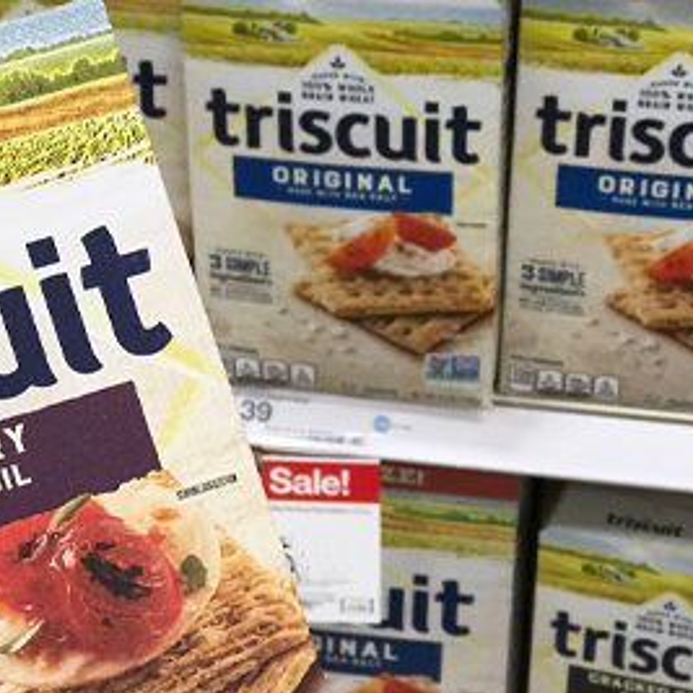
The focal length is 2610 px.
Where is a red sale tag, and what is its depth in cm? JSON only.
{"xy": [328, 533], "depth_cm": 133.5}
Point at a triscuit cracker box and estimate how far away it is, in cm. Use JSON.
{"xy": [673, 678], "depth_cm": 134.9}
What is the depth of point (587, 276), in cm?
127.8
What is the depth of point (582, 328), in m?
1.291
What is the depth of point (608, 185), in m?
1.251
